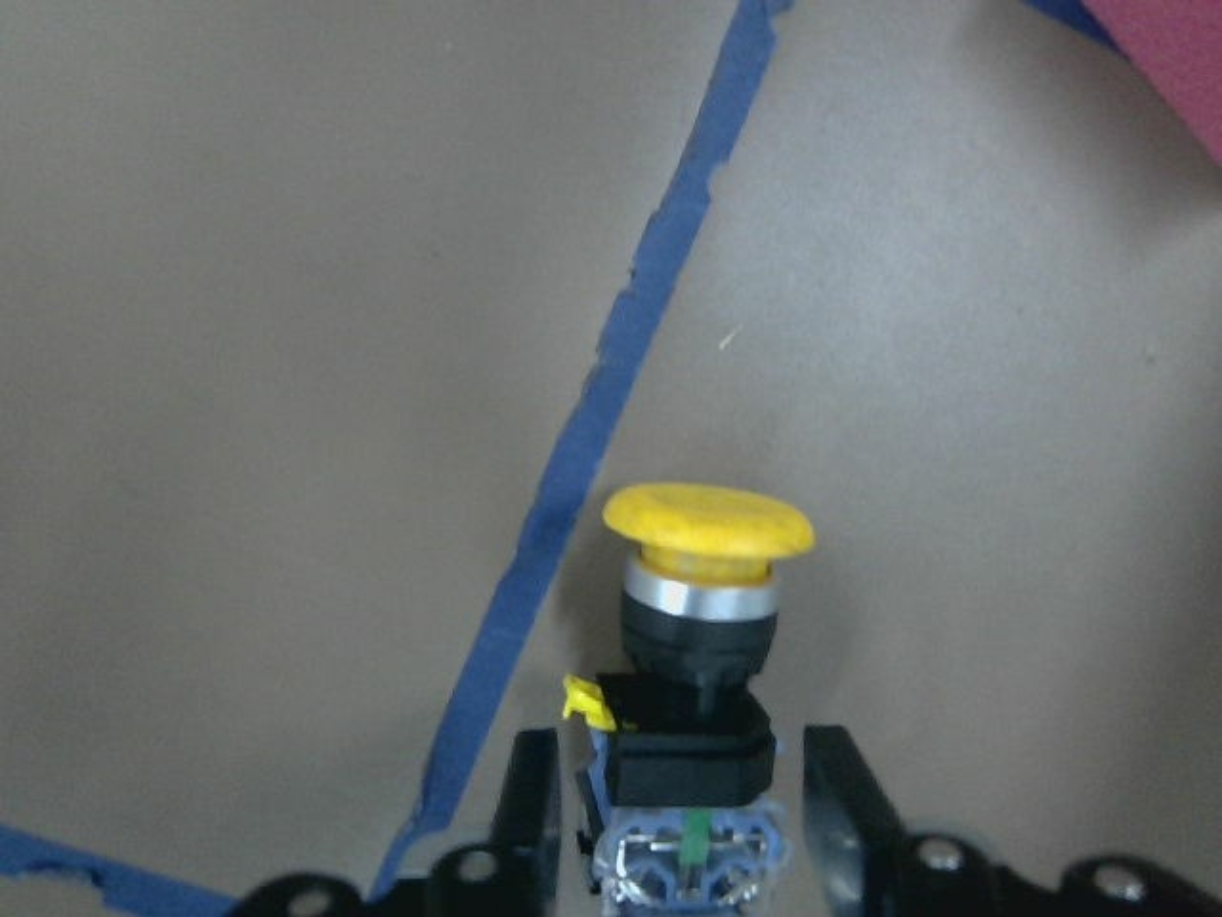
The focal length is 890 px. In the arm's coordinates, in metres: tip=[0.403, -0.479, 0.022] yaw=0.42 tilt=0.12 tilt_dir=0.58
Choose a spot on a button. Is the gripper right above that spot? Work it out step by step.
Button: pixel (705, 612)
Going straight down, the gripper lands at: (680, 780)
Error right in the picture ≈ 0.004 m
Error up in the picture ≈ 0.032 m
Picture right, in the arm's axes = (cos(yaw), sin(yaw)) = (cos(0.42), sin(0.42)) = (0.913, 0.408)
Picture up, in the arm's axes = (-sin(yaw), cos(yaw)) = (-0.408, 0.913)
Move = error right × picture right + error up × picture up = 0.004 × (0.913, 0.408) + 0.032 × (-0.408, 0.913) = (-0.009, 0.031) m
New position = tip + move = (0.403, -0.479) + (-0.009, 0.031) = (0.394, -0.448) m
Length of the move = √((-0.009)² + 0.031²) = 0.032 m
Lined up (within 0.02 m)? 0.032 ≥ 0.02, so no
